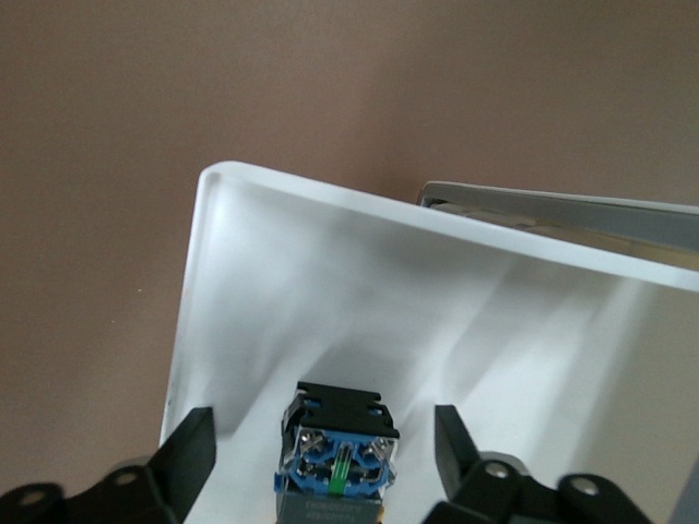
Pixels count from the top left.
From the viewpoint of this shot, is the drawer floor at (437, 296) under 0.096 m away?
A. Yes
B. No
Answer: B. No
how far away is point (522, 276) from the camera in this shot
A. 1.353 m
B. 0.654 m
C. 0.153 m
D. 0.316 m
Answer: C. 0.153 m
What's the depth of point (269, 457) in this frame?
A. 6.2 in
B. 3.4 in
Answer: A. 6.2 in
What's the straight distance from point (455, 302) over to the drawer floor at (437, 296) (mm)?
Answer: 8 mm.
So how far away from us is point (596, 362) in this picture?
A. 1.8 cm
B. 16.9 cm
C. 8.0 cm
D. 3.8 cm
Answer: B. 16.9 cm
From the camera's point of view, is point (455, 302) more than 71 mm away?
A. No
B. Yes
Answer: B. Yes
